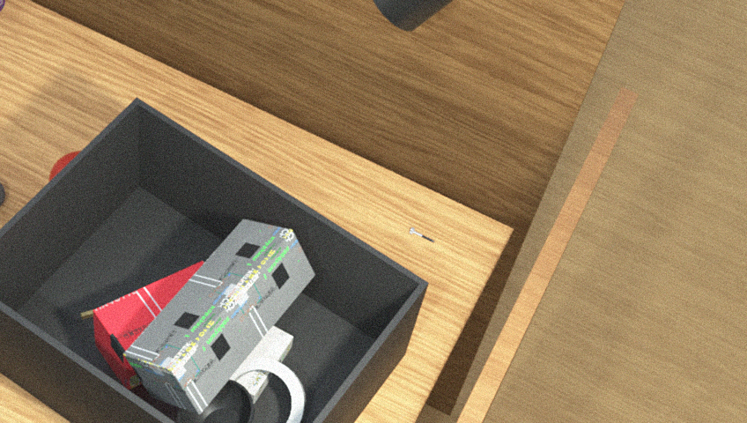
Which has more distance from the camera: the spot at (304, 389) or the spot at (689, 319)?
My answer is the spot at (689, 319).
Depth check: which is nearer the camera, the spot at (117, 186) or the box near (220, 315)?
The box near (220, 315) is closer.
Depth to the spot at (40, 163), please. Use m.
Depth: 1.70 m.
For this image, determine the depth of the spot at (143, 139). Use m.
Somewhere near 1.61 m.
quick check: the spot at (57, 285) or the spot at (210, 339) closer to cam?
The nearer one is the spot at (210, 339).
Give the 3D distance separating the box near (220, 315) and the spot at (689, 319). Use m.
That's roughly 1.49 m.
